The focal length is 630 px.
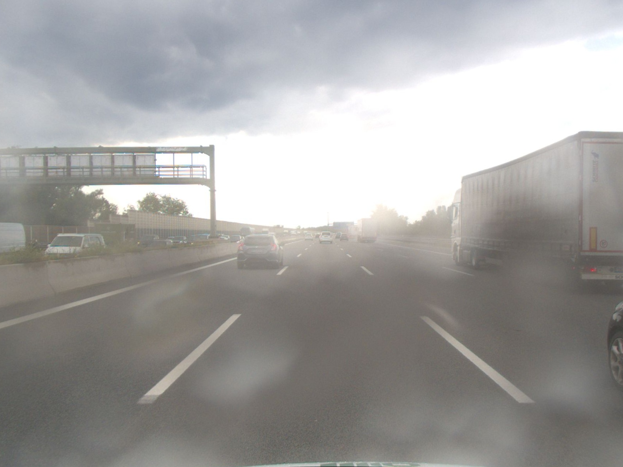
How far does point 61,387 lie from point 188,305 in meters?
7.03

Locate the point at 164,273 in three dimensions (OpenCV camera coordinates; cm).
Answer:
(-558, 143, 2411)

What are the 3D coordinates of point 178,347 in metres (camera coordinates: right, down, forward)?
(-1.79, 1.47, 8.59)

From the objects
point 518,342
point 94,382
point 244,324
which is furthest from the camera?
point 244,324

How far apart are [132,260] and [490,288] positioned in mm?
12023

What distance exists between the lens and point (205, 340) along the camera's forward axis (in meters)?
8.99

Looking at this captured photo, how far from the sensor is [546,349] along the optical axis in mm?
8266

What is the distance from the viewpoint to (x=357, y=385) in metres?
6.40

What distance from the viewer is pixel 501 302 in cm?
1392

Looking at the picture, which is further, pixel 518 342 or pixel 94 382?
pixel 518 342

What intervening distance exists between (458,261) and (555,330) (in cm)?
2085

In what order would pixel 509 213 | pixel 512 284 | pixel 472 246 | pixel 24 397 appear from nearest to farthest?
pixel 24 397
pixel 512 284
pixel 509 213
pixel 472 246

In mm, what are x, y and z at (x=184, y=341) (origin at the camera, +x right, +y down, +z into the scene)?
(-1773, 1450, 8897)

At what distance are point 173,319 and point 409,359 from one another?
531cm

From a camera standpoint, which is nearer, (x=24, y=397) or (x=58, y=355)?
(x=24, y=397)

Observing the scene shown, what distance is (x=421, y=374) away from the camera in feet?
22.6

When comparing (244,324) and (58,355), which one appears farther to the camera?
(244,324)

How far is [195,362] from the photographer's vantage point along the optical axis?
7.50 m

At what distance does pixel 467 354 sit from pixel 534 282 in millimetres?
12725

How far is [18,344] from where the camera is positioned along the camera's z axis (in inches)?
343

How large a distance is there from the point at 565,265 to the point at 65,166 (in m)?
44.7

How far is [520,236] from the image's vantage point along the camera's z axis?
2072cm

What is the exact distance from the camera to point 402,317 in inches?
448
